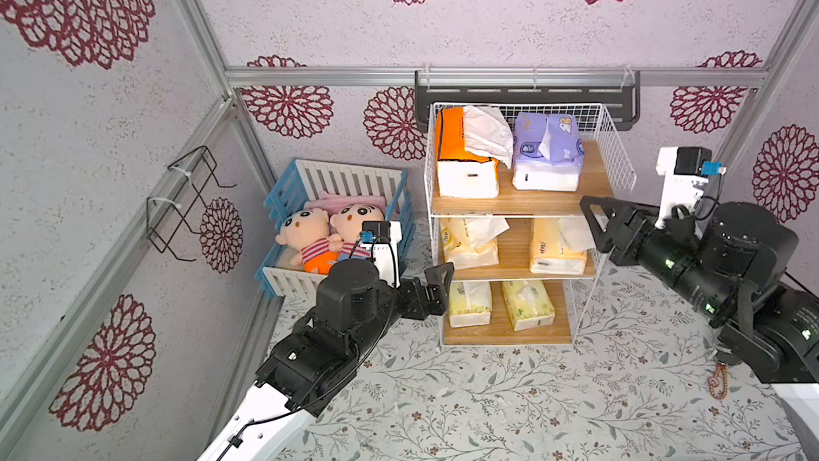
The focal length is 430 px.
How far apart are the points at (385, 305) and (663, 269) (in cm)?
34.0
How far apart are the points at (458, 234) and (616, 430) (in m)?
0.503
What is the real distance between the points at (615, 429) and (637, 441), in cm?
4.5
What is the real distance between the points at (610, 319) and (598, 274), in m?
0.285
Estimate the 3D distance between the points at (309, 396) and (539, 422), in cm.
54.9
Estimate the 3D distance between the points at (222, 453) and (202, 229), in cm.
63.2
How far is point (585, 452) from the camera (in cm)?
83.4
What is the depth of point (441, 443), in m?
0.844
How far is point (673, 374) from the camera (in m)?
0.938
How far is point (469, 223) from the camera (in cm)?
79.3
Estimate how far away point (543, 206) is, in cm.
67.9
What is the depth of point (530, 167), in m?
0.665
